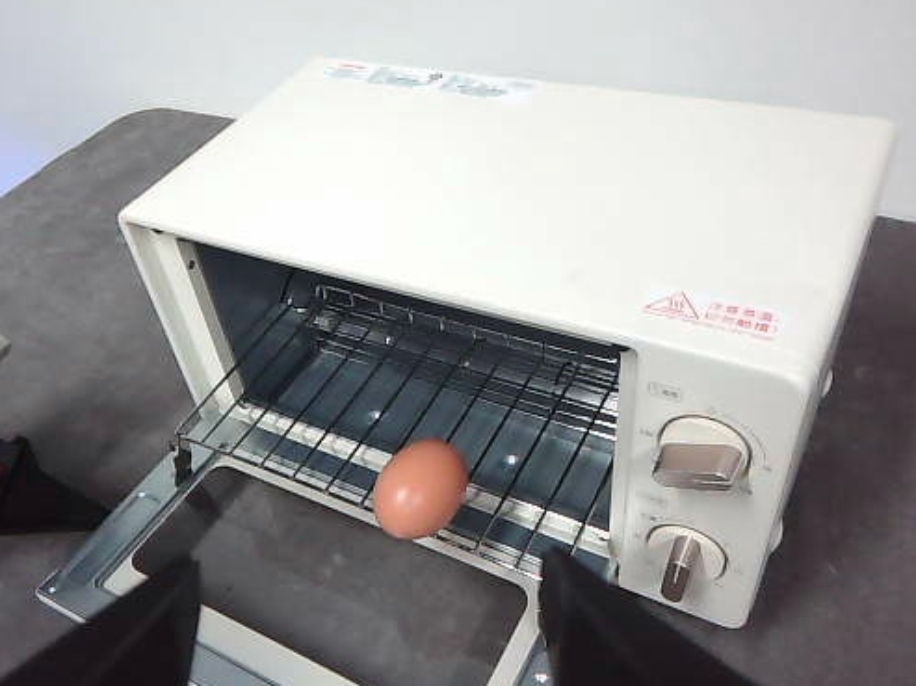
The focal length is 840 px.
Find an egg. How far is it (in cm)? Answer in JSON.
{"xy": [420, 486], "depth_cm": 44.1}
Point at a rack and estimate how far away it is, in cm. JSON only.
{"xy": [342, 378], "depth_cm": 61.4}
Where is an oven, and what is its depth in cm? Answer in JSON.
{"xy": [586, 287], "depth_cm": 36.4}
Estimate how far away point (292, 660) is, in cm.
47.4
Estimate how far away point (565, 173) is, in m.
0.431
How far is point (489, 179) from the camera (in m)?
0.438
